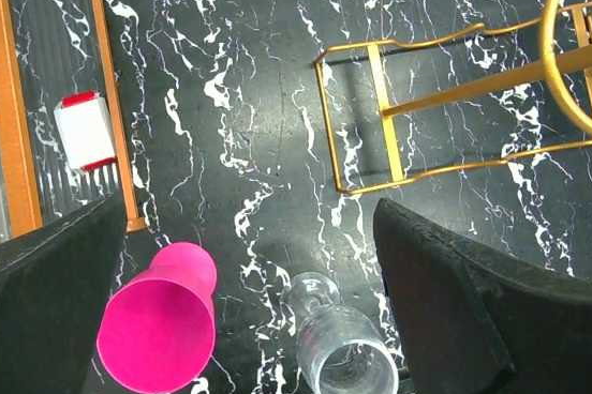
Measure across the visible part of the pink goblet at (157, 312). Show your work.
True span ≈ 9.0 cm
Edges: (128, 282), (207, 364)
Span in pixels = √((207 - 128)² + (364 - 282)²) = 114 px
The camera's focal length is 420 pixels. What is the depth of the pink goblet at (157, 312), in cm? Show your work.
Depth = focal length · true span / span in pixels = 420 · 9.0 / 114 = 33.2 cm
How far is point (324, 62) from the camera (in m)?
0.479
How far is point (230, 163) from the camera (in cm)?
46.8
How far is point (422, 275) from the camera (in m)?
0.105
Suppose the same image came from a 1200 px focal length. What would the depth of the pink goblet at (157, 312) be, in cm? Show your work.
Depth = focal length · true span / span in pixels = 1200 · 9.0 / 114 = 94.7 cm
